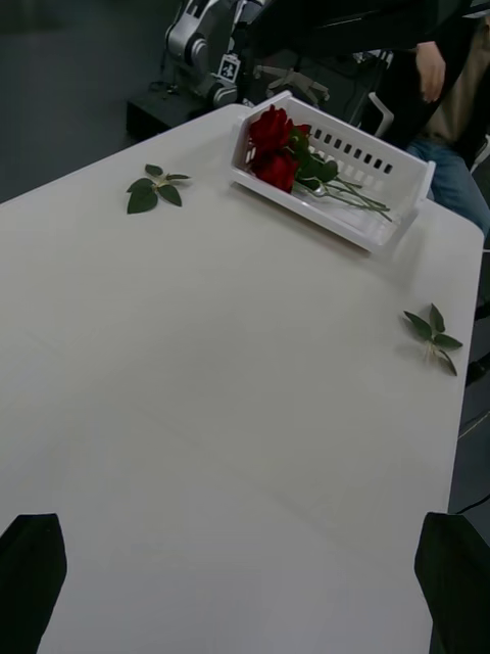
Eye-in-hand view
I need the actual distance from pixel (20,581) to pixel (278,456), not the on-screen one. 15.1 inches.
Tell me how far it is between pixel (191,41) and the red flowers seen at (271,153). 61.0 inches.
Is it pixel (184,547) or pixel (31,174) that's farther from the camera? Pixel (31,174).
